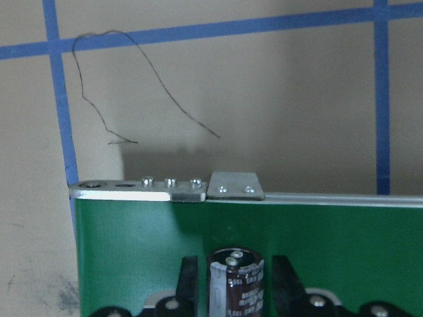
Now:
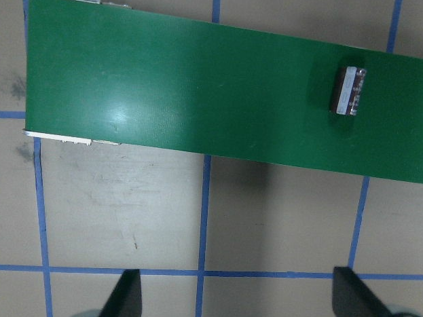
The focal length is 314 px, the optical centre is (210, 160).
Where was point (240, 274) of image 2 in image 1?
out of view
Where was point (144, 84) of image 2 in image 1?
out of view
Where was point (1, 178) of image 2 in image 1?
out of view
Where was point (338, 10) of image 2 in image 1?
out of view
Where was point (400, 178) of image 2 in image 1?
out of view
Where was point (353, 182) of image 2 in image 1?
out of view
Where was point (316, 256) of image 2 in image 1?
out of view
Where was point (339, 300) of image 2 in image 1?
on the gripper
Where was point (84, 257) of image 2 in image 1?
out of view
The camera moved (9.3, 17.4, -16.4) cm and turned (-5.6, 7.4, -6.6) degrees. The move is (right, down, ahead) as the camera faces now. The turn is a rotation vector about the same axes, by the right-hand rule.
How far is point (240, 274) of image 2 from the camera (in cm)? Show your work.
Same point in image 1: out of view, so can't triangulate
Depth by eye: about 50.5 cm
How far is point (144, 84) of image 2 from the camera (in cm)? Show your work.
Same point in image 1: out of view, so can't triangulate
Depth by eye: about 36.4 cm
